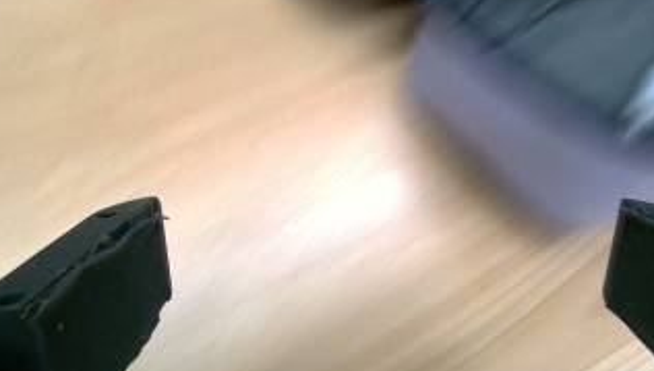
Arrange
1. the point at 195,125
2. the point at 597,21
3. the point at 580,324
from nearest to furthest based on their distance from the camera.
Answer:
1. the point at 580,324
2. the point at 195,125
3. the point at 597,21

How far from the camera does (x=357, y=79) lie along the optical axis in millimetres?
187

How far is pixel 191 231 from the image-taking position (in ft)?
0.488

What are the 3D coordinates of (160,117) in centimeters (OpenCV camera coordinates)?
(-6.3, -2.6, 17.2)

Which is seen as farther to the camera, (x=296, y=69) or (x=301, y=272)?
(x=296, y=69)

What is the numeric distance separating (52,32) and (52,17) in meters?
0.010

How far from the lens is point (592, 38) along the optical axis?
0.193 meters

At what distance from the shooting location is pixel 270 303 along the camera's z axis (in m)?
0.138

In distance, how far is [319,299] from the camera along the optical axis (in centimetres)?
13.9

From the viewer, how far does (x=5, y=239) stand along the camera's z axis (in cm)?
14.4

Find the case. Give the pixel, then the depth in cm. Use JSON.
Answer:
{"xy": [563, 63], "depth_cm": 18.6}

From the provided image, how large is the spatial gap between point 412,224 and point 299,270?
0.138ft

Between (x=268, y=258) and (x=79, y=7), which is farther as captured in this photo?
(x=79, y=7)

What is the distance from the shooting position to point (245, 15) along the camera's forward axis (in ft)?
0.671

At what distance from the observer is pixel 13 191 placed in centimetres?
15.3

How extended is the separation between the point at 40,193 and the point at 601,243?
0.632 ft

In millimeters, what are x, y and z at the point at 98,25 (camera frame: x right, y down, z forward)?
(-99, -69, 196)

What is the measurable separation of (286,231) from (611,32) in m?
0.170
